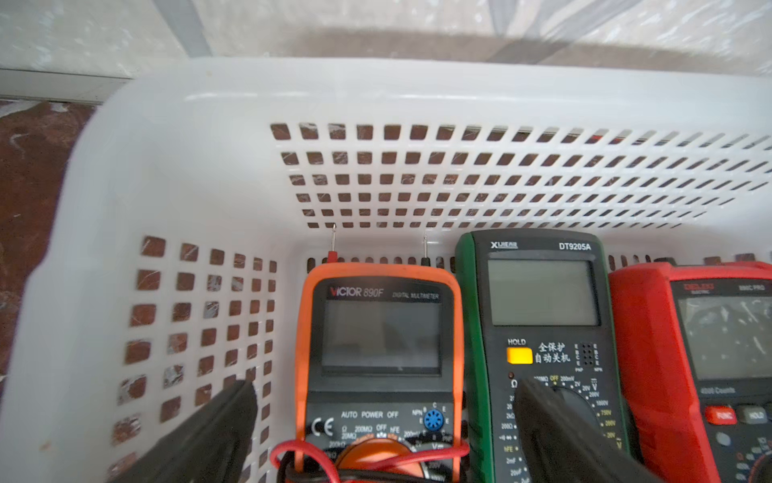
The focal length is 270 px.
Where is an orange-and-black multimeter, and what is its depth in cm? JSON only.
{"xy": [379, 349], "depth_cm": 12.5}
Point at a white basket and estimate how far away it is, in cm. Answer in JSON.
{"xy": [183, 172], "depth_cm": 9.3}
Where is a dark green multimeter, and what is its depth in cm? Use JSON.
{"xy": [532, 275], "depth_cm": 15.7}
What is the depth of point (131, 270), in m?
0.082
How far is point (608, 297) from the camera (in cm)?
15.7
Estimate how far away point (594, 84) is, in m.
0.097
